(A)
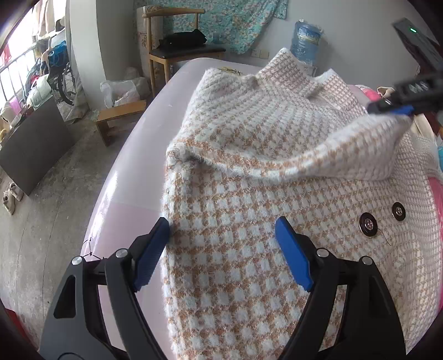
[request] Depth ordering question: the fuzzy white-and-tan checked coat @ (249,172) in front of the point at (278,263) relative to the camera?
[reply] Nope
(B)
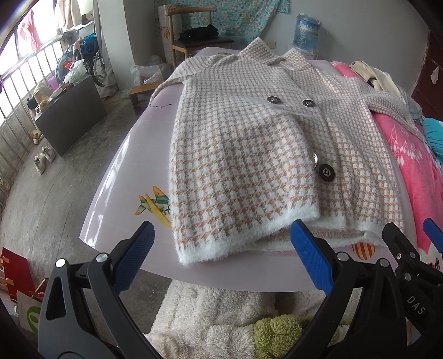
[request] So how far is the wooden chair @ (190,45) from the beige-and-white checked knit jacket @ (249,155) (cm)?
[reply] Approximately 119.1cm
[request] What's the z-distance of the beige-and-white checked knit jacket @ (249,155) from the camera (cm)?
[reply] Approximately 22.0cm
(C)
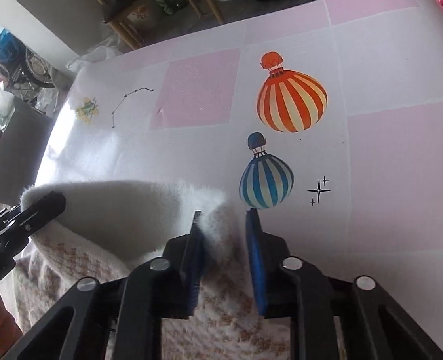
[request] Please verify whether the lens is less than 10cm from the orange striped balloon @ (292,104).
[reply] Nope
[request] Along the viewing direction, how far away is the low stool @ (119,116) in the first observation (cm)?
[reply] Approximately 71.7cm
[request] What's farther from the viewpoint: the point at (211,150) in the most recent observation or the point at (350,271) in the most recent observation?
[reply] The point at (211,150) in the most recent observation
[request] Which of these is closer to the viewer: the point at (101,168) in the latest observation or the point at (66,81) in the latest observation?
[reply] The point at (101,168) in the latest observation
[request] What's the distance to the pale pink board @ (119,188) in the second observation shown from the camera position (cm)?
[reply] Approximately 21.8cm
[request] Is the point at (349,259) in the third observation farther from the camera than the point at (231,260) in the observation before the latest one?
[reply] Nope
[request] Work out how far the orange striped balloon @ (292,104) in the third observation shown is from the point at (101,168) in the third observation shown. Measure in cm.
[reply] Approximately 22.1cm
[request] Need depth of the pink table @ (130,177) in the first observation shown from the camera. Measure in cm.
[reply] Approximately 14.7cm
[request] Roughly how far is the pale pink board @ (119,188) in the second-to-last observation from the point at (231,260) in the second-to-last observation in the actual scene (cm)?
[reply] Approximately 18.5cm
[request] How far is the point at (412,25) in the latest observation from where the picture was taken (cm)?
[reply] Approximately 12.6cm
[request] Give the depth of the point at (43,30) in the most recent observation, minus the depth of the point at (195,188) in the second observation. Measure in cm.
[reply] 66.3cm
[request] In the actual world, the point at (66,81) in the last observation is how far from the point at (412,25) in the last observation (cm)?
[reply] Approximately 174.7cm
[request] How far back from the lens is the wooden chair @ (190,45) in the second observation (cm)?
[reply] Approximately 93.7cm
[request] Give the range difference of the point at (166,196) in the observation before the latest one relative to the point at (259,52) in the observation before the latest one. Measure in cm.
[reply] Approximately -22.9cm
